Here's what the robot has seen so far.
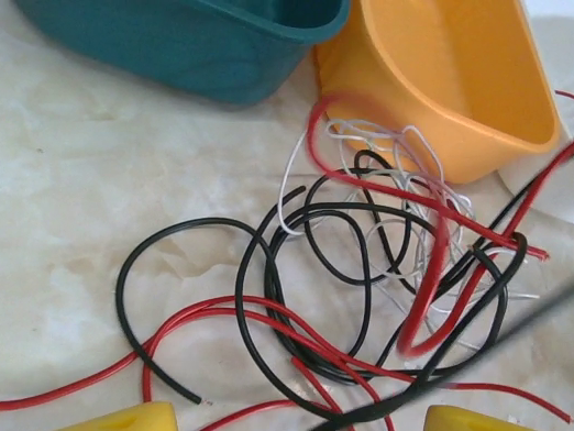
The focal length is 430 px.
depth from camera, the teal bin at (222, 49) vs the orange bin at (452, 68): closer
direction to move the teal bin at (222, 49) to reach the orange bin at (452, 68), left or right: right
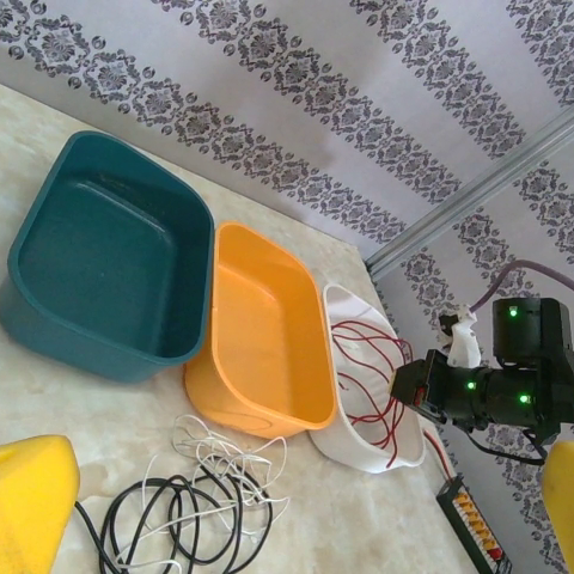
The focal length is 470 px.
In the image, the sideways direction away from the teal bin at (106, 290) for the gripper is right.
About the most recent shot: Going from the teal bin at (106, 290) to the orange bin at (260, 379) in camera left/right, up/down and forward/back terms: 13.9 cm right, 10.1 cm down and 8.6 cm forward.
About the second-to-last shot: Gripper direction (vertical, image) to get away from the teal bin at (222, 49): down.
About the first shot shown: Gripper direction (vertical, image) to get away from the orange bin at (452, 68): down.
